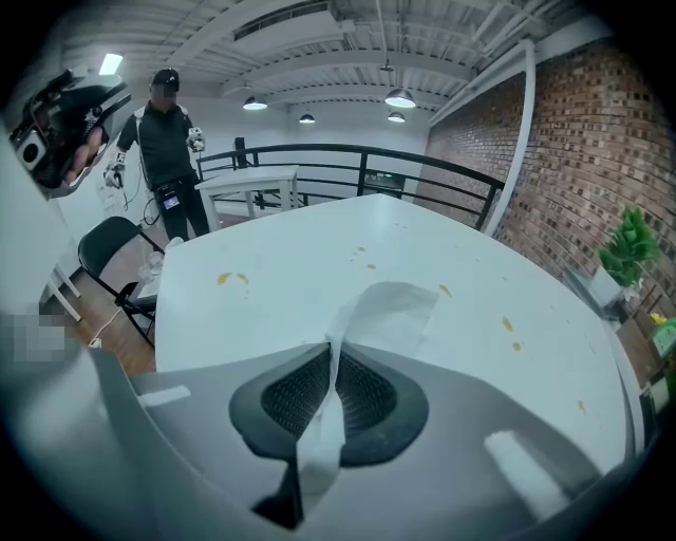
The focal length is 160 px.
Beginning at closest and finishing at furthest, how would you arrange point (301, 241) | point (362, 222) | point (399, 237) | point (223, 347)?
point (223, 347), point (301, 241), point (399, 237), point (362, 222)

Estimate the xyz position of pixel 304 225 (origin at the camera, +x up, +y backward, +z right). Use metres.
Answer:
(0.065, -0.274, -0.052)

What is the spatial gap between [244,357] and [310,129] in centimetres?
646.4

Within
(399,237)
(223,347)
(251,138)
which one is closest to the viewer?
(223,347)

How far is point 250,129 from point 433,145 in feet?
18.29

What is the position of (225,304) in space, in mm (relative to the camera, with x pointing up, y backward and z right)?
(-41, -132, -104)

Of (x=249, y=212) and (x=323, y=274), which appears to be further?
(x=249, y=212)

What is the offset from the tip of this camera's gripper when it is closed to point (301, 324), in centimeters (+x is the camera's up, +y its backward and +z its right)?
(0.1, -1.8, -2.0)

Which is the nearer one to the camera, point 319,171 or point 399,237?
point 399,237

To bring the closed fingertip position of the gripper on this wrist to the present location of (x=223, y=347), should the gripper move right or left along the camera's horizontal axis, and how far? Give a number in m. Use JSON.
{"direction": "left", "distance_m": 0.080}

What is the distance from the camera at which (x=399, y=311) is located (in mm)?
137

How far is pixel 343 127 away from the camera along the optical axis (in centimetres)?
437.3

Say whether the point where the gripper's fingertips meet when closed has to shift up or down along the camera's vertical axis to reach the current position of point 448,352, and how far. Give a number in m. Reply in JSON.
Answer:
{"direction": "down", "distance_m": 0.022}

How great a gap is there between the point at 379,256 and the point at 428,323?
107 millimetres

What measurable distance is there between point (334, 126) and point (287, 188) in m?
5.47

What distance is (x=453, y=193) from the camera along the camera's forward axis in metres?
2.37

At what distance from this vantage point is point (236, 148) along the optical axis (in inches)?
98.18

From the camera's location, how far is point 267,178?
30.51 inches

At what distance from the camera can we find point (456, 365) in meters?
0.10

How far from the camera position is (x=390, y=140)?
14.545 ft

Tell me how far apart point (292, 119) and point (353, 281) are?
662.6 centimetres

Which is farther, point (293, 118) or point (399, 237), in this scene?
point (293, 118)

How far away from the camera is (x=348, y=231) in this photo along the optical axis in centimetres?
26.2

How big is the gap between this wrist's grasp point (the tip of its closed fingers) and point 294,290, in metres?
0.06

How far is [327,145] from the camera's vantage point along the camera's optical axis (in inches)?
56.18

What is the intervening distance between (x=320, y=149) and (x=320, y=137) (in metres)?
4.49

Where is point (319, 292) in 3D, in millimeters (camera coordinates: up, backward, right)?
(-30, -155, -15)
